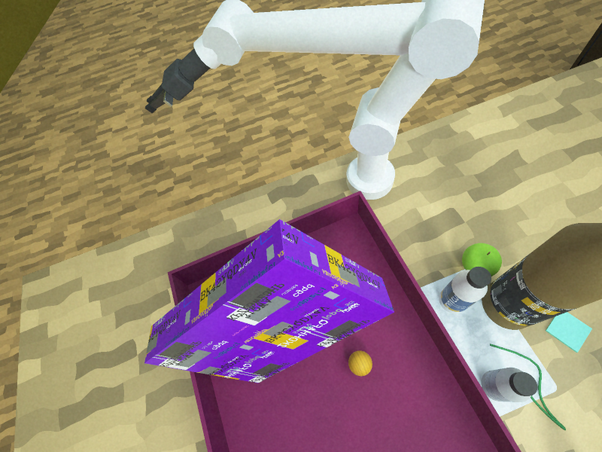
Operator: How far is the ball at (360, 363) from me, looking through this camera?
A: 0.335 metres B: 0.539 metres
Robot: B: 0.539 metres
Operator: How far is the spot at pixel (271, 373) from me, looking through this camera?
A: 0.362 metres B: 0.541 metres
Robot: B: 0.541 metres
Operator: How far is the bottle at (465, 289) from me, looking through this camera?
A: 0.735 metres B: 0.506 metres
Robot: B: 0.506 metres
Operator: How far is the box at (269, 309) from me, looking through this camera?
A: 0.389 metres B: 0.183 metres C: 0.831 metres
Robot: A: 0.389 metres
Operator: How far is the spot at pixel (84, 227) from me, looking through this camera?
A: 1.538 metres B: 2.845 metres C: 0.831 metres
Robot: A: 1.538 metres
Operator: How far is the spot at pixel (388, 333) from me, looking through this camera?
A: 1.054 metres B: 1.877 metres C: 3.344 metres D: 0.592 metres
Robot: D: 0.592 metres
